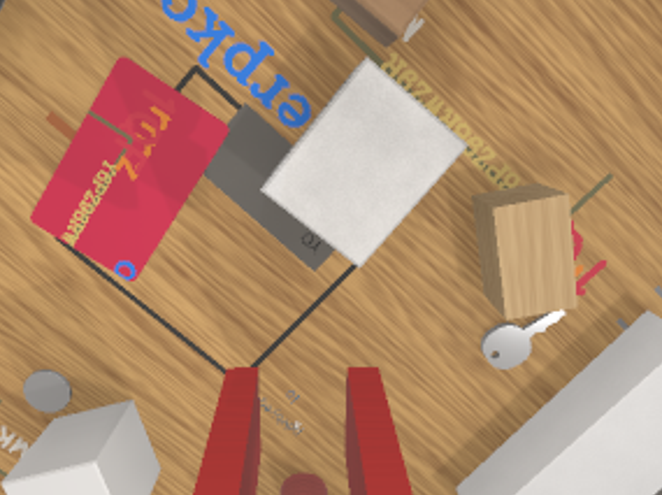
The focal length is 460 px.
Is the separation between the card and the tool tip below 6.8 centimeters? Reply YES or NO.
NO.
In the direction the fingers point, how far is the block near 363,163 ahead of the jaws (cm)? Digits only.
6.7
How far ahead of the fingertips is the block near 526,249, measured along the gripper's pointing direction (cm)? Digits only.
7.4
